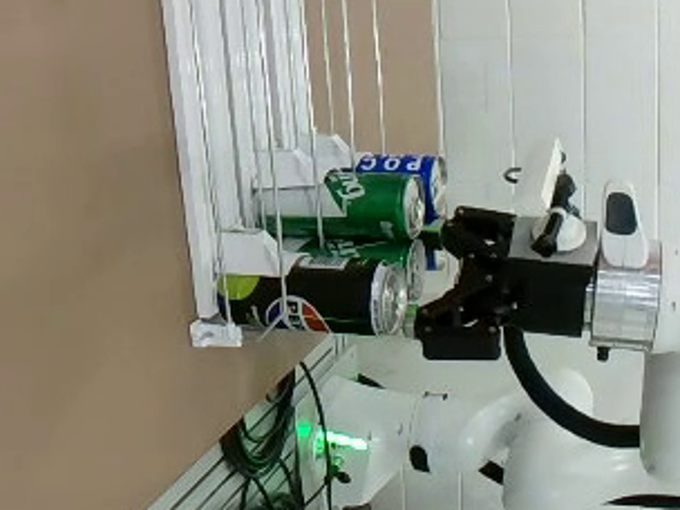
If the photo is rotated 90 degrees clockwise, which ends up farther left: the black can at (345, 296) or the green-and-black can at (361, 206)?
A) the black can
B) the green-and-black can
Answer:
A) the black can
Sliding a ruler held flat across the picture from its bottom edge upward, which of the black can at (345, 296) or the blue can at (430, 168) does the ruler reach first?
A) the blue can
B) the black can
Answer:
B) the black can
